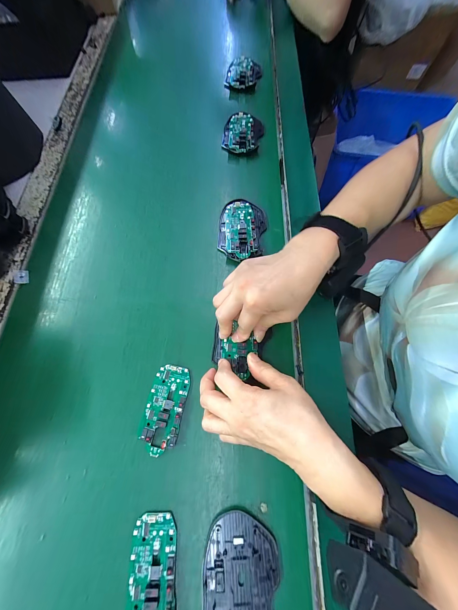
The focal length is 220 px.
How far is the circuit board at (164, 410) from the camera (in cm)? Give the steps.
Endpoints: (175, 365), (152, 456)
Physical size ≈ 11.3 cm
Size in pixels = √((175 - 152)² + (456 - 365)²) = 94 px
Depth = focal length × physical size / size in pixels = 220 × 11.3 / 94 = 26.4 cm
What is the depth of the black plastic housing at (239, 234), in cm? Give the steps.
Endpoints: (240, 198), (240, 262)
Physical size ≈ 9.9 cm
Size in pixels = 262 - 198 = 64 px
Depth = focal length × physical size / size in pixels = 220 × 9.9 / 64 = 34.0 cm
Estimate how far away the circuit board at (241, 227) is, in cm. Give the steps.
Endpoints: (236, 201), (240, 261)
Physical size ≈ 9.3 cm
Size in pixels = √((240 - 236)² + (261 - 201)²) = 60 px
Depth = focal length × physical size / size in pixels = 220 × 9.3 / 60 = 34.1 cm
